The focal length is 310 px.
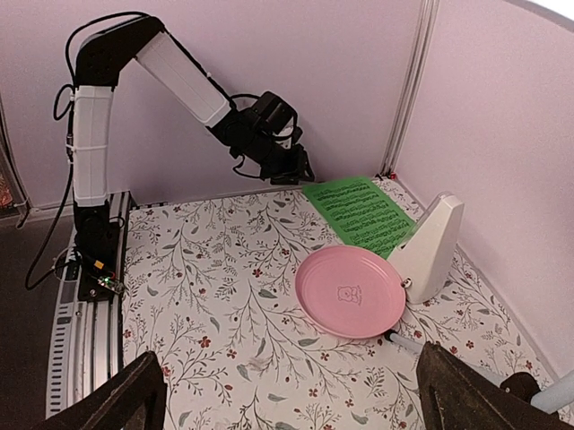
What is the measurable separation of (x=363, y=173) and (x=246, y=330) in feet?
2.017

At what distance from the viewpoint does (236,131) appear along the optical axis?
1.619ft

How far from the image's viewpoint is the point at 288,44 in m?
0.590

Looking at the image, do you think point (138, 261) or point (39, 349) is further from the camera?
point (138, 261)

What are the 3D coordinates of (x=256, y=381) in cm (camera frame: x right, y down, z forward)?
(-4.5, 23.9, 39.0)

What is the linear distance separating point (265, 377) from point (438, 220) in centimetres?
35.5

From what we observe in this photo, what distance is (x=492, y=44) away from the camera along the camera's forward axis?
0.470 meters

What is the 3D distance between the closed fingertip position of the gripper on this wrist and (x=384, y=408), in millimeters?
383

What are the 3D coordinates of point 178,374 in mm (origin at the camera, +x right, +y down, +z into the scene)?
(-160, 233, 381)

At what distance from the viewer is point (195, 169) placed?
28.35 inches

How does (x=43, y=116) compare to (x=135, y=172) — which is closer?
(x=43, y=116)

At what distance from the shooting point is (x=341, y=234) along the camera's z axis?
2.117 ft

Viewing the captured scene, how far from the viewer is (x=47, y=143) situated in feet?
1.745

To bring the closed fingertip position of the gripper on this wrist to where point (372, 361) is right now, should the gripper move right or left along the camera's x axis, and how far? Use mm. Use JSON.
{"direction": "right", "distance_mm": 129}

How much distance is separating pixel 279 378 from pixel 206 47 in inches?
24.10

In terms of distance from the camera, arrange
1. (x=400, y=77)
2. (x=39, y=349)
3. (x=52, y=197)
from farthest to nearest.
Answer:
(x=400, y=77) > (x=52, y=197) > (x=39, y=349)

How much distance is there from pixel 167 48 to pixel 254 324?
1.419 feet

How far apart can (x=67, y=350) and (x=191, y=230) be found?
342 mm

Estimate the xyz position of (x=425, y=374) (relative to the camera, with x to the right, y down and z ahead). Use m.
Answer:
(0.049, 0.058, 0.093)

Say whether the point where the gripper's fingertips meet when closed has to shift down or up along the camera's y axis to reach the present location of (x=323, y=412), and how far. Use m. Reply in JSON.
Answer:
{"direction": "down", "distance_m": 0.224}

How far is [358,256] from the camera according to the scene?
0.578 meters

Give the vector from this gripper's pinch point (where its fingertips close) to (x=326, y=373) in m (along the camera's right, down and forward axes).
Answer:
(0.054, 0.185, 0.316)

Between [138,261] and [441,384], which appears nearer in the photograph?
[441,384]

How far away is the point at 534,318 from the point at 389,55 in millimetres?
694

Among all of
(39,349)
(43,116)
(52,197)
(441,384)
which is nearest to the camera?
(441,384)

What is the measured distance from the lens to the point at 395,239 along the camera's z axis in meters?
0.646

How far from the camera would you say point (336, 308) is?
49.6cm
